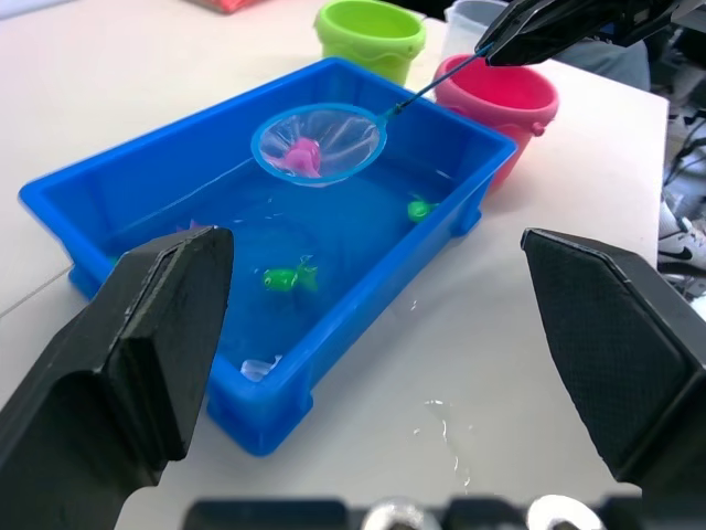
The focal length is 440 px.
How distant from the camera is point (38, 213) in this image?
21.3 cm

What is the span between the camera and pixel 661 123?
55.3cm

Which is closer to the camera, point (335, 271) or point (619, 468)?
point (619, 468)

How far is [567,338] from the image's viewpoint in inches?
3.21

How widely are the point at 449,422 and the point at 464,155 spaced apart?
0.199 metres

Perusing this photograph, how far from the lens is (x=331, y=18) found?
0.431m

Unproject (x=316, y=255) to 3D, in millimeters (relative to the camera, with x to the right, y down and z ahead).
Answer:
(-26, -6, 293)

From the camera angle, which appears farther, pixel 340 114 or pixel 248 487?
pixel 340 114

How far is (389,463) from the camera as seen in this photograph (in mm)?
220

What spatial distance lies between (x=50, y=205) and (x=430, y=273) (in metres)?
0.234

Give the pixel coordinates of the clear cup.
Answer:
(473, 14)

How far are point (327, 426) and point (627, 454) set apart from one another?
18.1 cm

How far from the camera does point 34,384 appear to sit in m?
0.053

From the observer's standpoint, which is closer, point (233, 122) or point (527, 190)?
point (233, 122)

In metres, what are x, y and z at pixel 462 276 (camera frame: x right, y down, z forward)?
(0.079, 0.009, 0.316)

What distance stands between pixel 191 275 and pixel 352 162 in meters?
0.206

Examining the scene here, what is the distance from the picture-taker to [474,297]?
304 mm

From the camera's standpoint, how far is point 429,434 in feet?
0.764
